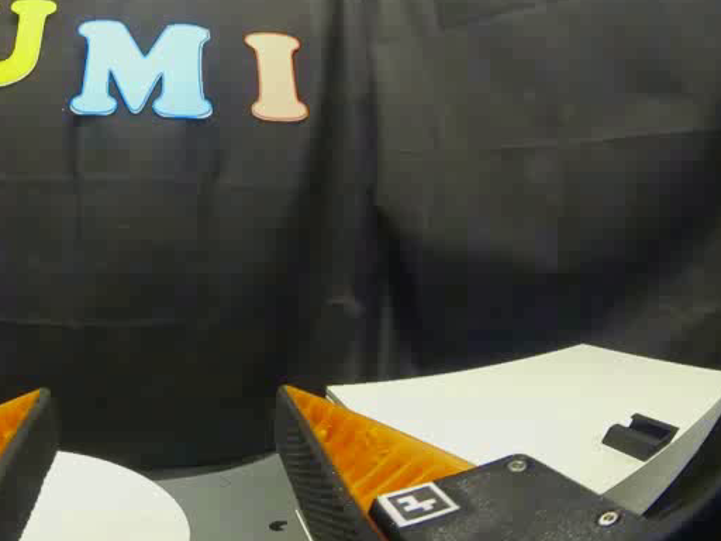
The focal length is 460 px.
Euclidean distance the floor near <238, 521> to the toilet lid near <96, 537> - 79.3 cm
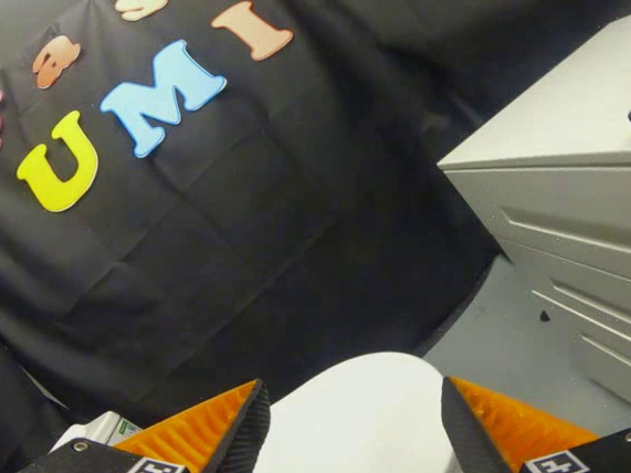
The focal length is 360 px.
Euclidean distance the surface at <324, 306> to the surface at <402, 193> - 49.6 cm
